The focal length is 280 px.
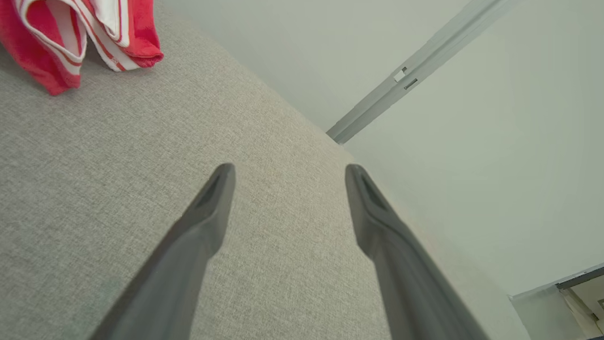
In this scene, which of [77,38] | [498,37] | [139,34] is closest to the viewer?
[77,38]

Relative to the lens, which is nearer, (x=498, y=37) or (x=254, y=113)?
(x=254, y=113)

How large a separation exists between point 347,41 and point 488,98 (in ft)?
1.131

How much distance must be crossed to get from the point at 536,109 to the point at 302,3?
570 millimetres

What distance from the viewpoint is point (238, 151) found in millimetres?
249

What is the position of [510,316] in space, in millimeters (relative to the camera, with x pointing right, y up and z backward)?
(388, -274, -540)

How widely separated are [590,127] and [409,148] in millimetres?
394

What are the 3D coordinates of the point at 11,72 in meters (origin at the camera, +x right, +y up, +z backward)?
(-0.177, 0.059, -0.147)

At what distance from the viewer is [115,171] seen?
0.162 m

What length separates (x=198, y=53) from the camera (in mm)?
298

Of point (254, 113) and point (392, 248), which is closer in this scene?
point (392, 248)

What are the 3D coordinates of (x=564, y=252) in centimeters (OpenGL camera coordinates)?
(82.2, -25.9, -90.4)

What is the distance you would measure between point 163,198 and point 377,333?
0.206 metres

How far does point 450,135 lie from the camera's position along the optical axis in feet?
2.327

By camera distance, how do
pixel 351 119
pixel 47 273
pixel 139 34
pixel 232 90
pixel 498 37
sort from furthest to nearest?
pixel 351 119, pixel 498 37, pixel 232 90, pixel 139 34, pixel 47 273

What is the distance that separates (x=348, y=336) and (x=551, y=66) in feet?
2.253

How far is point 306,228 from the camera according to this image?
9.98 inches

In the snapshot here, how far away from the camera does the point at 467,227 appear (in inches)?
34.77

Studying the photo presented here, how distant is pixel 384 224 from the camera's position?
0.280ft

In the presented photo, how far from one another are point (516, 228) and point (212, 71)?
0.964 metres

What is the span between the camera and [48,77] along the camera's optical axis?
15.0 cm

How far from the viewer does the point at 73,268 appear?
4.90 inches

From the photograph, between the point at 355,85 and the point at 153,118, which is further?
the point at 355,85
